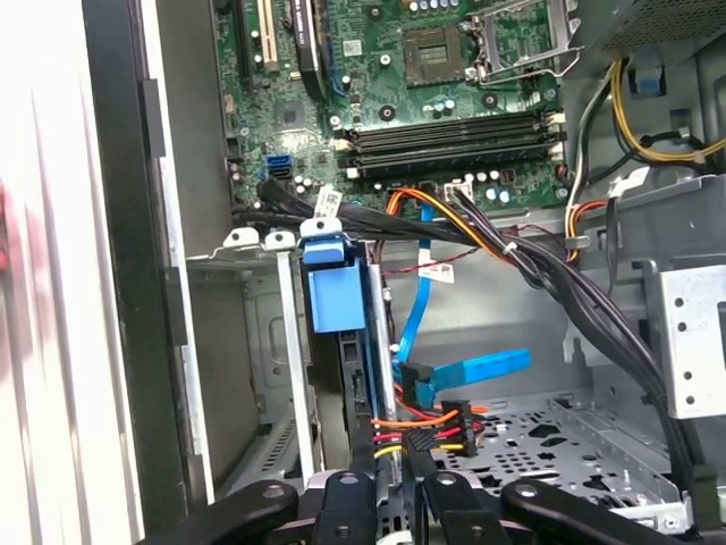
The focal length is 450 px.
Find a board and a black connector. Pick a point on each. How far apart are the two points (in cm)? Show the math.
Board: at (273, 118), depth ≈ 32.9 cm
Black connector: at (462, 420), depth ≈ 19.9 cm
Difference across the image ≈ 21.0 cm
Depth difference = 32.9 - 19.9 = 13.0 cm
Straight-line distance = √(difference across the image² + depth difference²) = √(21.0² + 13.0²) = 24.7 cm
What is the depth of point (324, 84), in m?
0.301
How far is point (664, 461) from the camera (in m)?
0.223
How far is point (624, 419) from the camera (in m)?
0.288
